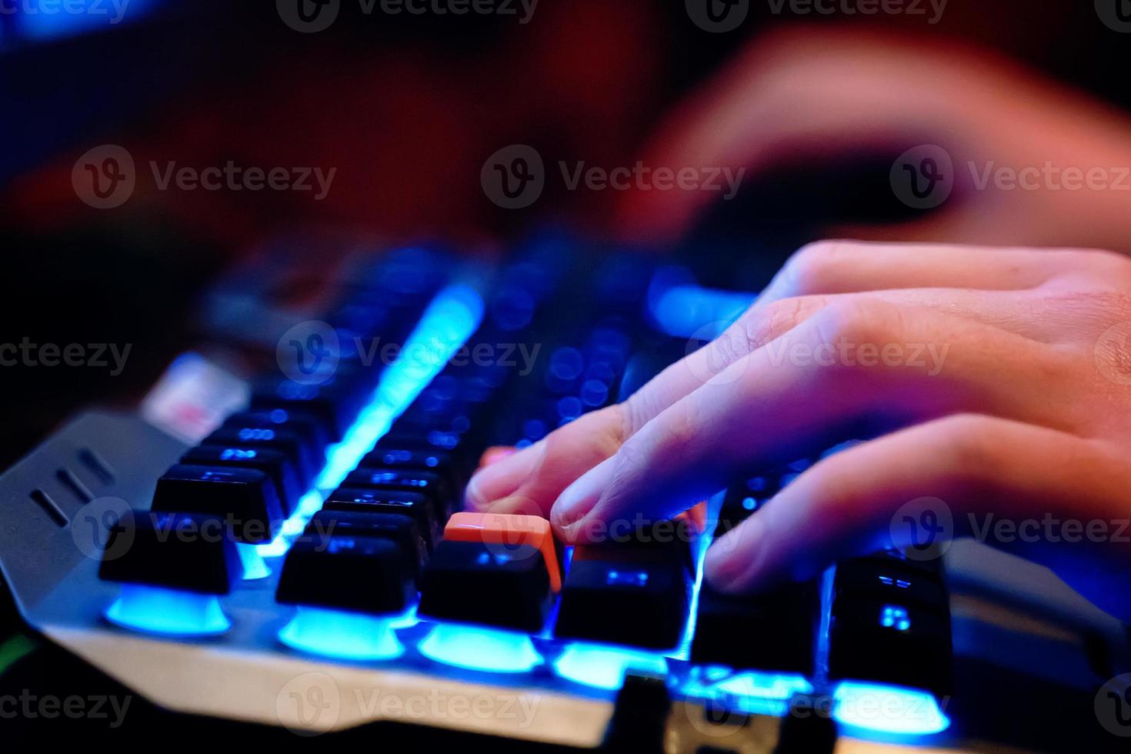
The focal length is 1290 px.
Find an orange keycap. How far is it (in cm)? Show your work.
Pixel: (508, 535)
Opposite edges: (452, 517), (556, 552)
Apparent size = sqrt((556 - 452)^2 + (552 - 517)^2) = 110 px
Physical size ≈ 1.5 cm
Depth = focal length * physical size / apparent size = 1290 * 1.5 / 110 = 17.6 cm
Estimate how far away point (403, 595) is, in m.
0.168
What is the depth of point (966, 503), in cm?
16.5
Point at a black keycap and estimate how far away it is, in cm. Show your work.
Pixel: (348, 575)
Opposite edges: (283, 571), (413, 578)
Apparent size = sqrt((413 - 283)^2 + (578 - 571)^2) = 130 px
Physical size ≈ 1.7 cm
Depth = focal length * physical size / apparent size = 1290 * 1.7 / 130 = 16.9 cm
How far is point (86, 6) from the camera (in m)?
0.217
